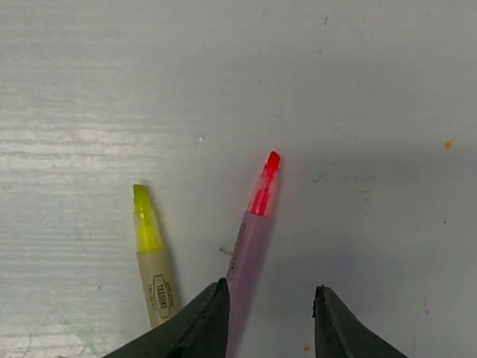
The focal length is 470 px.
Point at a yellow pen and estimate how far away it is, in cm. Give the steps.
Location: (153, 255)
Edges: (138, 257), (168, 251)
Span in the image = √((168 - 138)² + (257 - 251)²) = 31 px
True span ≈ 1.2 cm
Distance from the camera = focal length × true span / span in the image = 470 × 1.2 / 31 = 18.2 cm
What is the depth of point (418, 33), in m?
0.195
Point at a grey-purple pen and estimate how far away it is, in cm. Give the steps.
Location: (246, 266)
Edges: (231, 263), (260, 271)
Span in the image = √((260 - 231)² + (271 - 263)²) = 30 px
True span ≈ 1.3 cm
Distance from the camera = focal length × true span / span in the image = 470 × 1.3 / 30 = 20.4 cm
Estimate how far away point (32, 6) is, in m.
0.166
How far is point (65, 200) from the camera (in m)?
0.177
